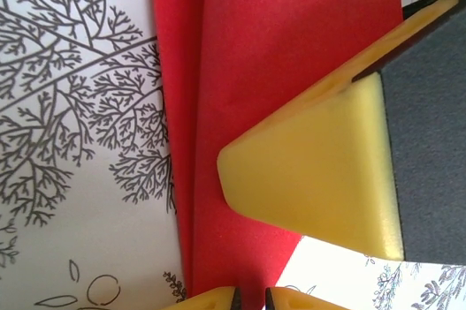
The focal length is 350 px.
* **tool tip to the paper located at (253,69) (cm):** 6.1
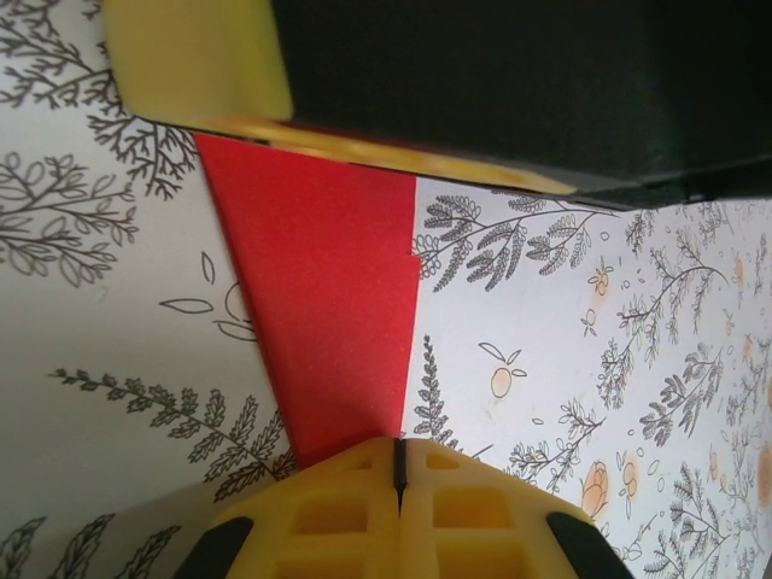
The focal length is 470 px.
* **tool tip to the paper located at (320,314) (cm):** 3.4
